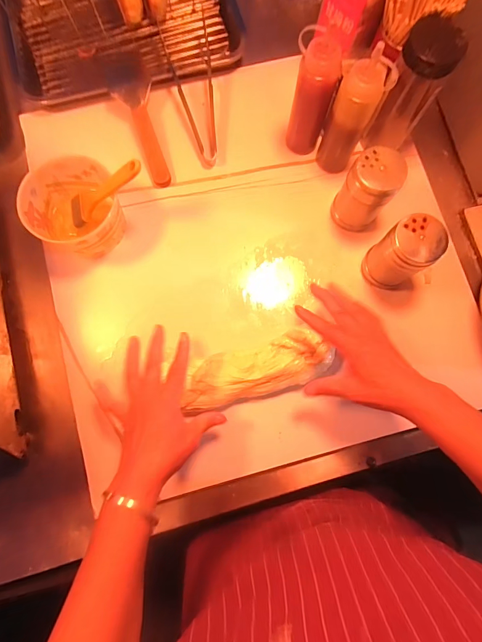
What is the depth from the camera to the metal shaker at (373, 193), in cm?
46.6
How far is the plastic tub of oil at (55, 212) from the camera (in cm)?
47.5
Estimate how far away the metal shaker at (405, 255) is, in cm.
45.6
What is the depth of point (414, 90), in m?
0.418
